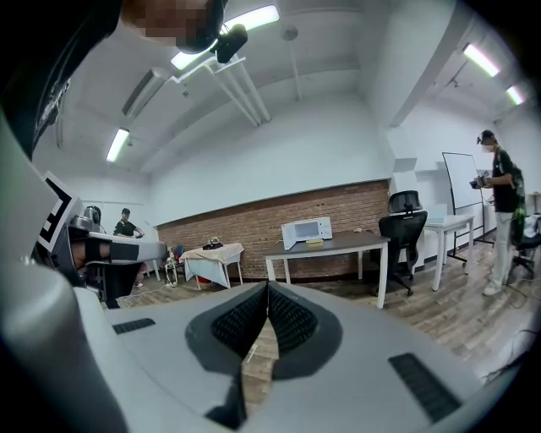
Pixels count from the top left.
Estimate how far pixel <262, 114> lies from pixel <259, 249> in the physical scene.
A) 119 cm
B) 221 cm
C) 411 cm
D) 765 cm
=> B
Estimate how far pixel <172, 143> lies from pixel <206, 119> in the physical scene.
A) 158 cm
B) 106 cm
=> B
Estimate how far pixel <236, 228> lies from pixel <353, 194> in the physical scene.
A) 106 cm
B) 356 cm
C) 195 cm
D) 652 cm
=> C
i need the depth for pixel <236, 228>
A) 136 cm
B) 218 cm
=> B
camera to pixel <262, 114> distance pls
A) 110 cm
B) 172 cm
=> B
